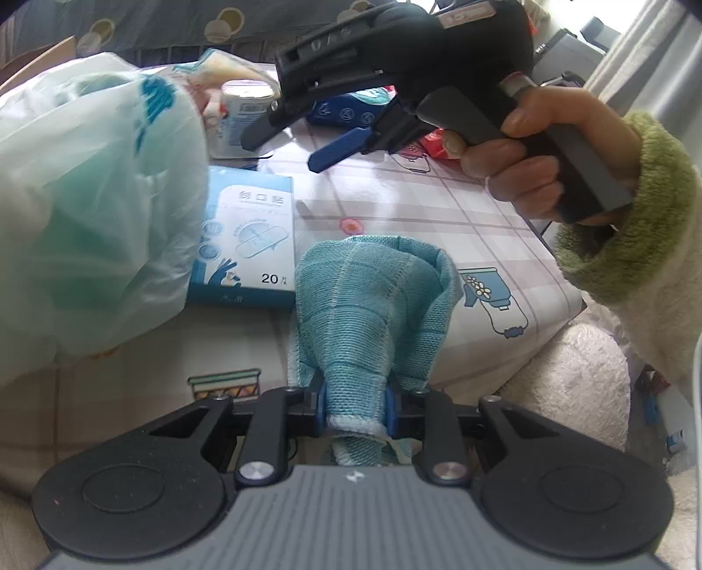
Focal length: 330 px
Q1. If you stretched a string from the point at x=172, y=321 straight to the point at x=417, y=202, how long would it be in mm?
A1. approx. 232 mm

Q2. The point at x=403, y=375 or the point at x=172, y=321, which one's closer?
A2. the point at x=403, y=375

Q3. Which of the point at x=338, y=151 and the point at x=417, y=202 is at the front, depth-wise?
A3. the point at x=338, y=151

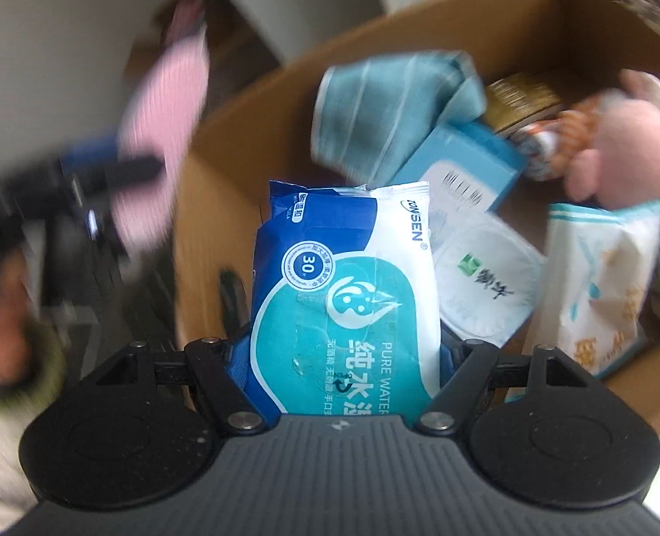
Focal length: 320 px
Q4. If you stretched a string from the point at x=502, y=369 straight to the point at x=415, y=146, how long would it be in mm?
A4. approx. 200 mm

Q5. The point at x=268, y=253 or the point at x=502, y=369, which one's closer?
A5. the point at x=502, y=369

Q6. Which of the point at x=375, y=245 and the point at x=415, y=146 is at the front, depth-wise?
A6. the point at x=375, y=245

